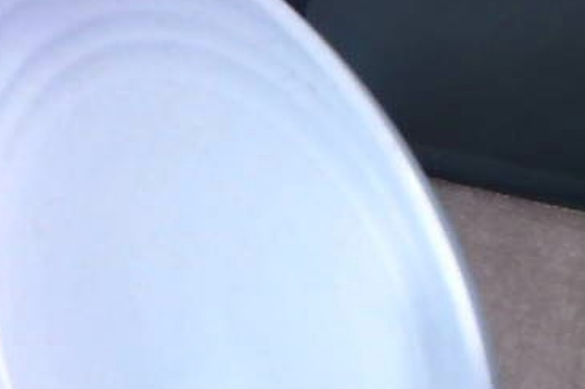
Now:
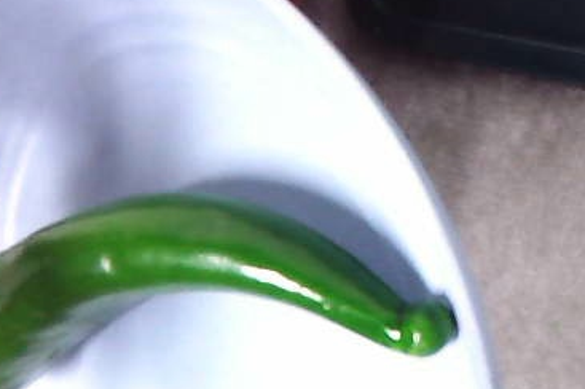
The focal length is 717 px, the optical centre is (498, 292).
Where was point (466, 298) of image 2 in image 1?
moved
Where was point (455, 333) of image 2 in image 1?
moved
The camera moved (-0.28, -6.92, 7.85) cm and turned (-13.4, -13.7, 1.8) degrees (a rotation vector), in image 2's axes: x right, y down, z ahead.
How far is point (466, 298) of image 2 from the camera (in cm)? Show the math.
Match in image 1: it moved, so can't triangulate
Depth by eye ≈ 11.8 cm
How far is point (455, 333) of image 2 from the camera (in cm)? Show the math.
Match in image 1: it moved, so can't triangulate
Depth by eye ≈ 13.8 cm
